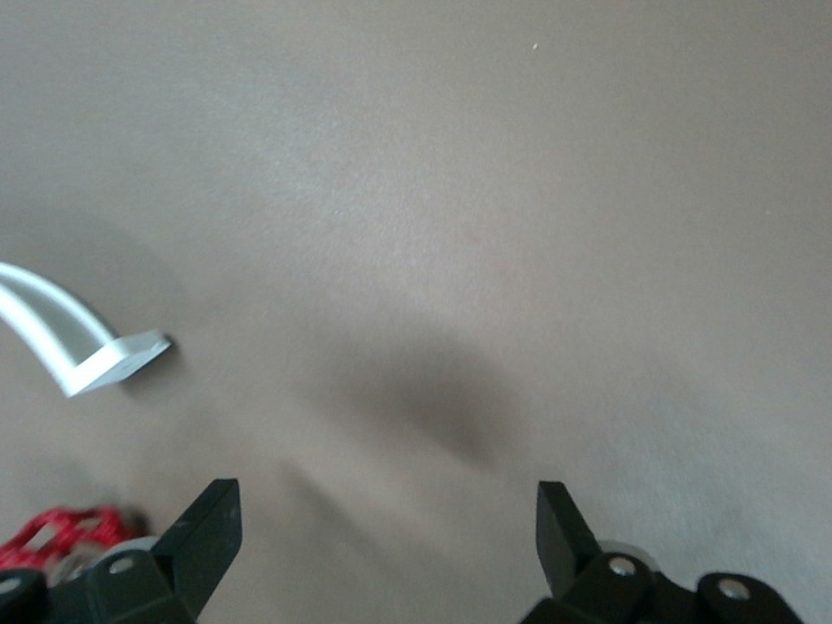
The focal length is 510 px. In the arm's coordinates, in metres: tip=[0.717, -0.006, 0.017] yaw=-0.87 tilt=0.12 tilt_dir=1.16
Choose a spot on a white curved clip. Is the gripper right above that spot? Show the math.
White curved clip: pixel (73, 343)
Spot straight below the gripper: (394, 490)
Gap right in the picture ≈ -0.106 m
Gap up in the picture ≈ 0.056 m
Picture right, in the arm's axes = (cos(yaw), sin(yaw)) = (cos(-0.87), sin(-0.87)) = (0.645, -0.764)
Picture up, in the arm's axes = (-sin(yaw), cos(yaw)) = (0.764, 0.645)
Move = gap right · picture right + gap up · picture up = -0.106 · (0.645, -0.764) + 0.056 · (0.764, 0.645) = (-0.026, 0.117) m
Goal = tip + move = (0.717, -0.006) + (-0.026, 0.117) = (0.691, 0.111) m
Length of the move = √((-0.026)² + 0.117²) = 0.120 m
Lined up (within 0.02 m)? 0.120 ≥ 0.02, so no
